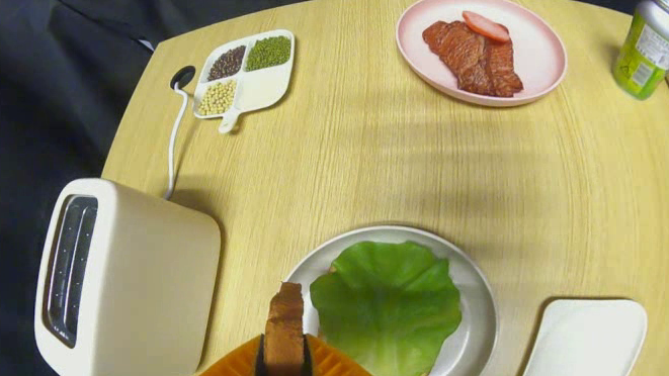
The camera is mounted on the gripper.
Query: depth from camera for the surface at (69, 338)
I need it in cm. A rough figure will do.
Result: 19cm
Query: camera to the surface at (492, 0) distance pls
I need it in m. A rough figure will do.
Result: 0.35m
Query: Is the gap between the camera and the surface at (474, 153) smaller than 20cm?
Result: no
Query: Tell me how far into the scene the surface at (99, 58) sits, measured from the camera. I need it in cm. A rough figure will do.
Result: 68cm
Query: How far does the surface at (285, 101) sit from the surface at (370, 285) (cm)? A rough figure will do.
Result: 28cm
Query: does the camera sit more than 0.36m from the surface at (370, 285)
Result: no
